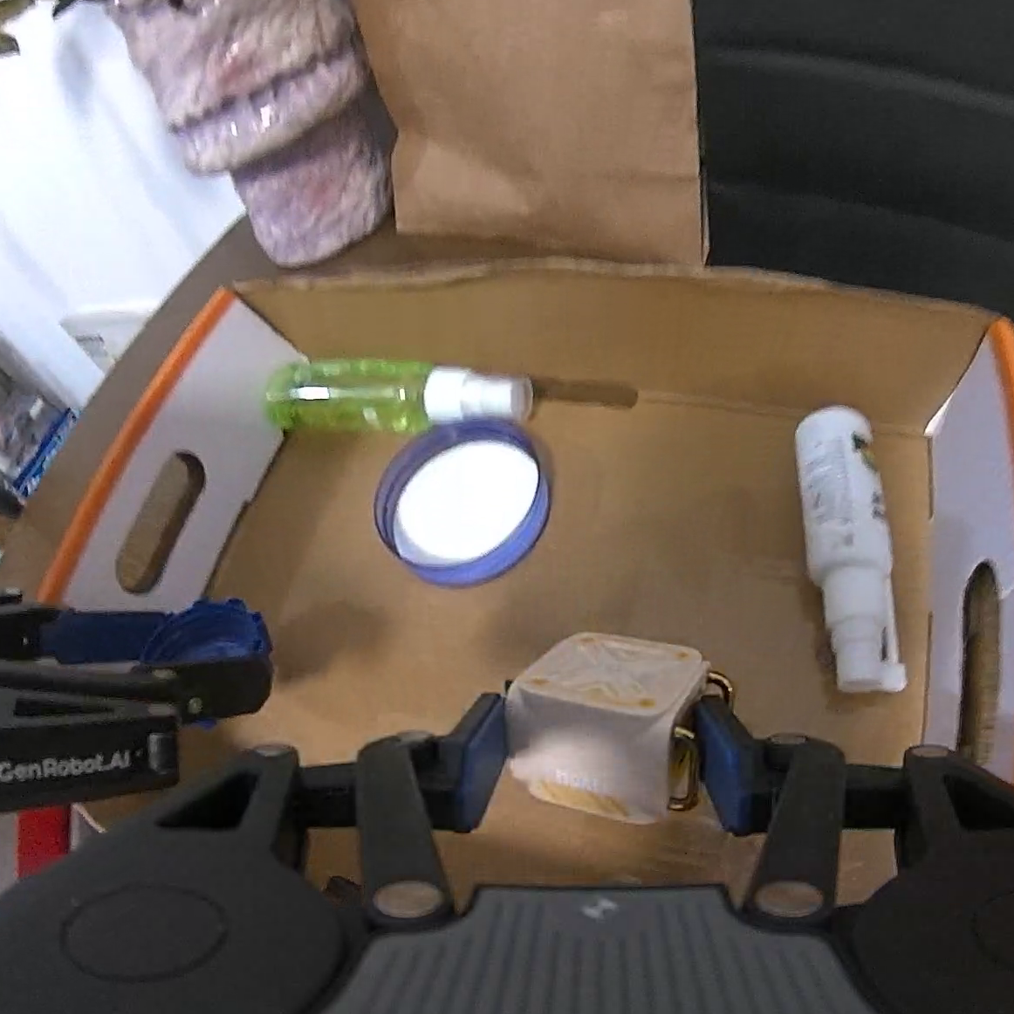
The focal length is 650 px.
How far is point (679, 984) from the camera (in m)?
0.045
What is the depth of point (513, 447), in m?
0.257
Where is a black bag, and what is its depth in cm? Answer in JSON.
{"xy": [949, 101], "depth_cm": 16.5}
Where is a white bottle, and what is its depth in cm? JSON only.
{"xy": [845, 529], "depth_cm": 19.6}
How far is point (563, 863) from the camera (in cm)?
18.7
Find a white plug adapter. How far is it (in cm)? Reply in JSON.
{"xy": [600, 716], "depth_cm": 13.0}
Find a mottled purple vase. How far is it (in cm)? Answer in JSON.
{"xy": [277, 119], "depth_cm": 26.8}
